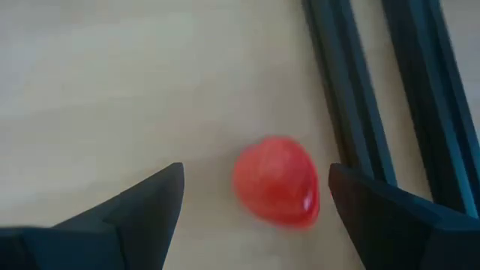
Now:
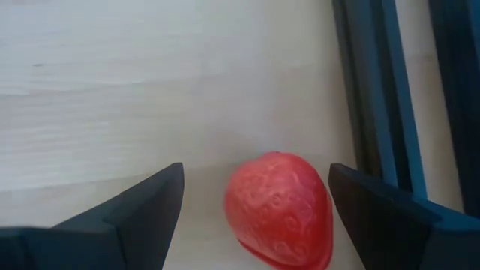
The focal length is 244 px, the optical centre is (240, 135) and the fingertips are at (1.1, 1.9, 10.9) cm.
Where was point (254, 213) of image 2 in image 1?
[257, 190]
